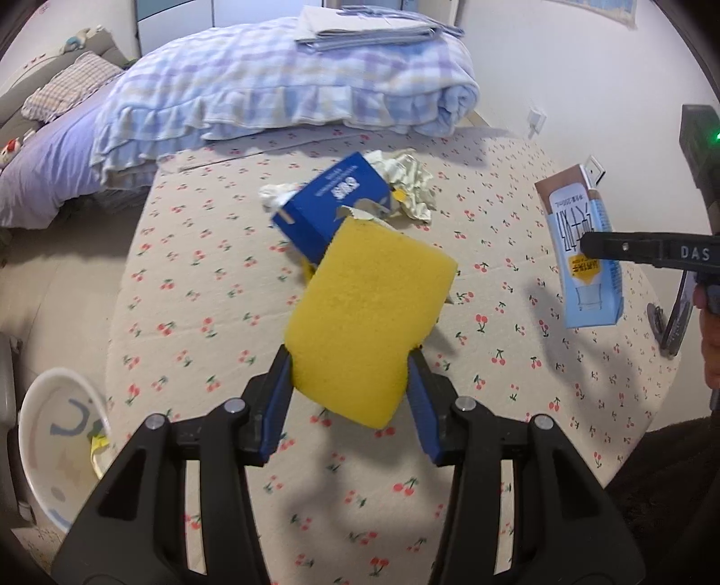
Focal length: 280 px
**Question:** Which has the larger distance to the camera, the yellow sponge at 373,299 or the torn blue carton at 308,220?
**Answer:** The torn blue carton is the farther one.

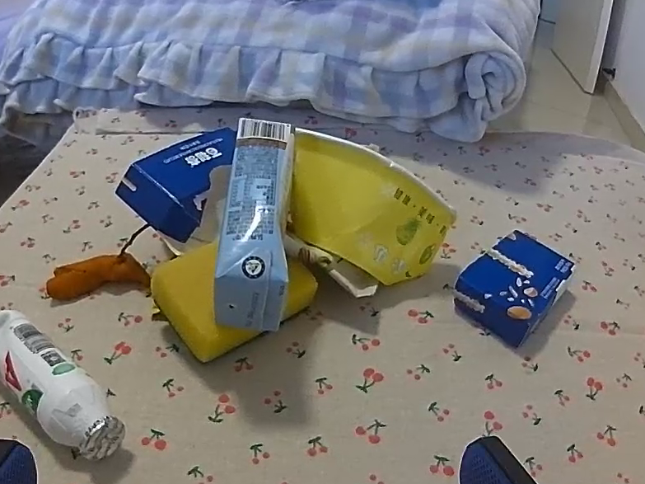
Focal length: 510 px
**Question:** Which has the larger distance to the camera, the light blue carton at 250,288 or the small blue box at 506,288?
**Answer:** The small blue box is the farther one.

